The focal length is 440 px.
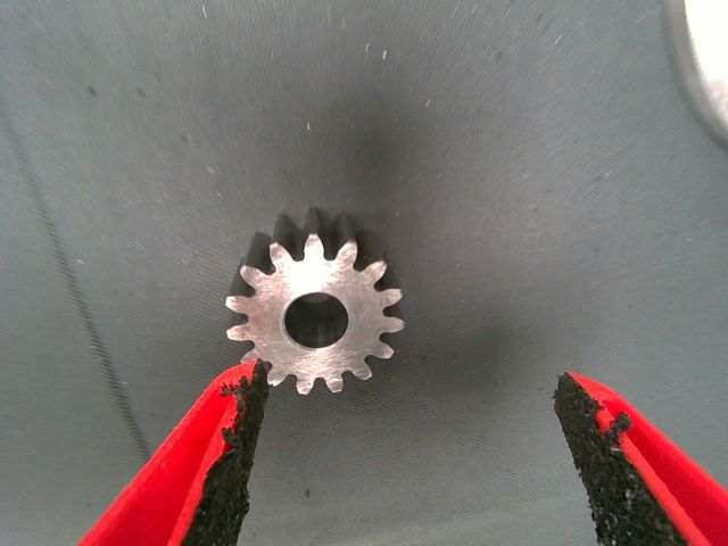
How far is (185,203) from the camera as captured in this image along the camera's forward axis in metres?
0.11

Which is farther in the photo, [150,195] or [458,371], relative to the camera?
[458,371]

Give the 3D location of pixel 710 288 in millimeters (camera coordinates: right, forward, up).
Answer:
(111, 143, -4)

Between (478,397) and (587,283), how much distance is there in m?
0.05

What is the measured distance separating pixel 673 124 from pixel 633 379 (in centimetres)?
8.6

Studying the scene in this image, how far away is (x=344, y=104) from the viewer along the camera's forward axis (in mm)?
108

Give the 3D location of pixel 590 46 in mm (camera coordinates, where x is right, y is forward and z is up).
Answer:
(55, 110, 58)

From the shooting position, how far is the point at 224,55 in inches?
3.95

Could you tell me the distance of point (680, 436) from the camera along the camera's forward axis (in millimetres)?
170

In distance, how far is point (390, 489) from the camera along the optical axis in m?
0.16

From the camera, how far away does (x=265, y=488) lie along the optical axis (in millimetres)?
154

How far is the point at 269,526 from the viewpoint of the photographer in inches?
6.35

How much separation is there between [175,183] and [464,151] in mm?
74

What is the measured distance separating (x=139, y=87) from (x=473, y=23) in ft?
0.26

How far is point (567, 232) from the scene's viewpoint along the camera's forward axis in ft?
0.42

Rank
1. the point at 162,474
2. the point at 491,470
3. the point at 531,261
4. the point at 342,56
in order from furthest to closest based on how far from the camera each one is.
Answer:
the point at 491,470 > the point at 531,261 > the point at 342,56 > the point at 162,474

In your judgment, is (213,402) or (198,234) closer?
(213,402)

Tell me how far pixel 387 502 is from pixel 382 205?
113 mm

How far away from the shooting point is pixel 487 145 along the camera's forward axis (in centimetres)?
11.6

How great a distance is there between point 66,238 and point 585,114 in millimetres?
138

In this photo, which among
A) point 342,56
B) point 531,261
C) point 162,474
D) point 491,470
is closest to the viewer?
point 162,474

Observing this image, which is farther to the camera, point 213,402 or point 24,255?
point 24,255

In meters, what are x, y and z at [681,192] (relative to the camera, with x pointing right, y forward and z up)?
(0.092, 0.129, 0.025)
